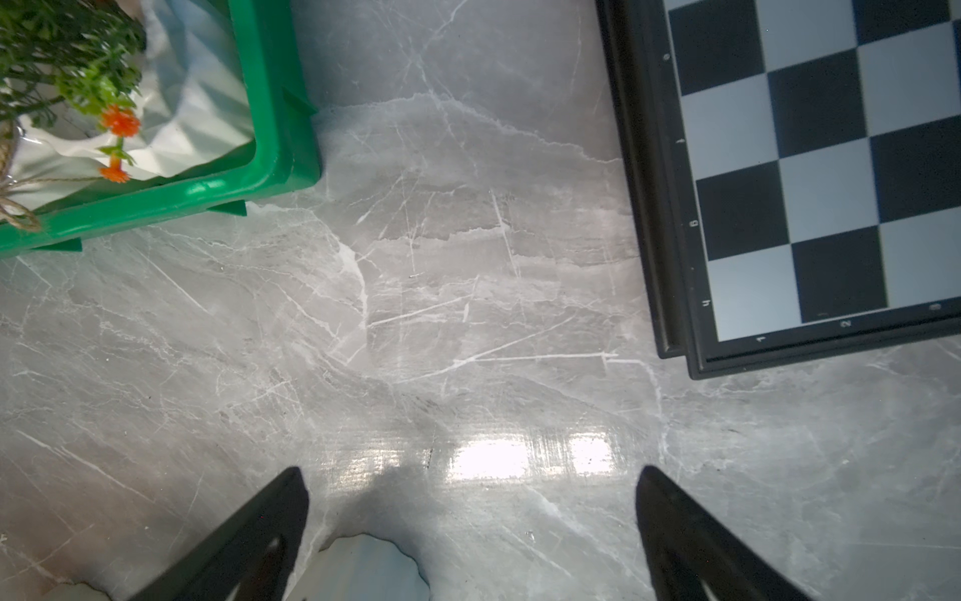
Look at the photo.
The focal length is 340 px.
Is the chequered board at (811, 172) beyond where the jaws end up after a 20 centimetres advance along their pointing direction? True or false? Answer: False.
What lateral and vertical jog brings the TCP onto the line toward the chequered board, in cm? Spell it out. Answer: Right fifteen centimetres; up seven centimetres.
